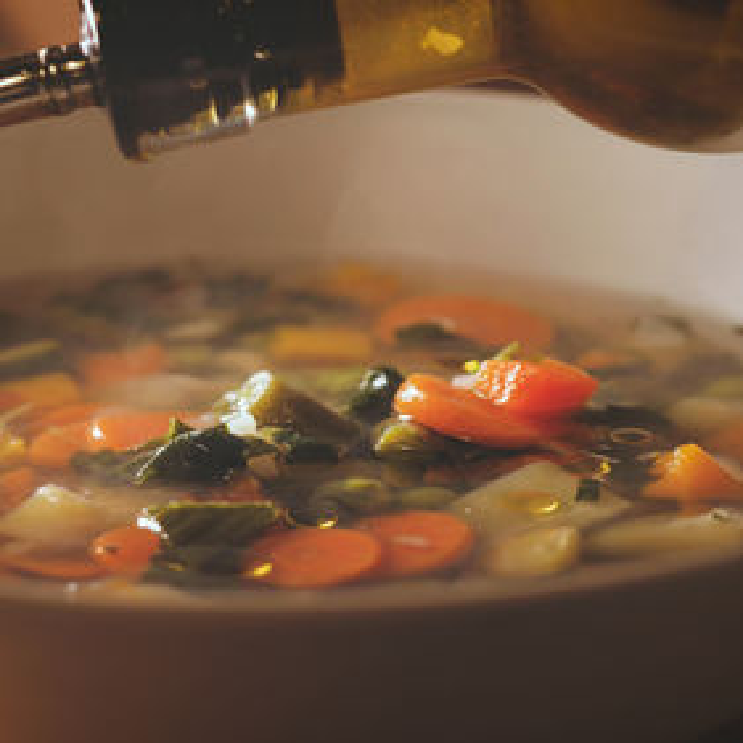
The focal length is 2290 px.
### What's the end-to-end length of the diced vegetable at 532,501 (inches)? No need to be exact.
1 in

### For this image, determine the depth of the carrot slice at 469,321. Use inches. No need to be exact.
17 in

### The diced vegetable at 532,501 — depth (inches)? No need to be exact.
13 in

